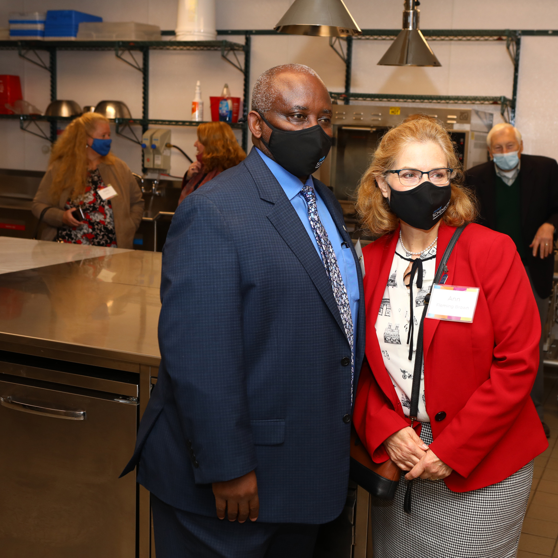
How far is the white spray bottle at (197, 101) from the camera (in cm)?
541.0
